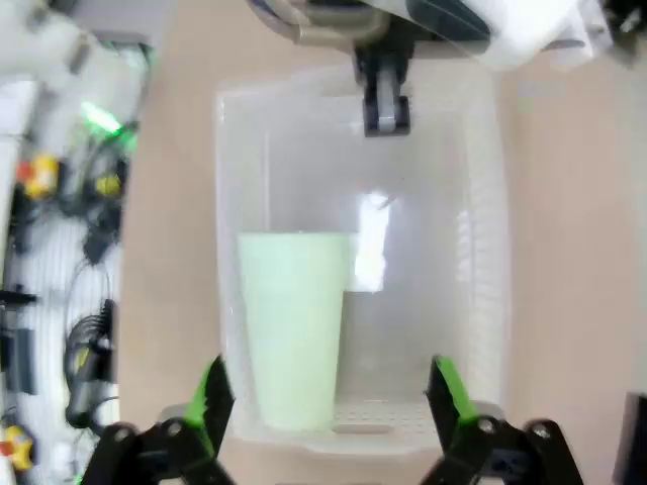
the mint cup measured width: 2.7 in.
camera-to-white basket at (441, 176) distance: 13.2 in.
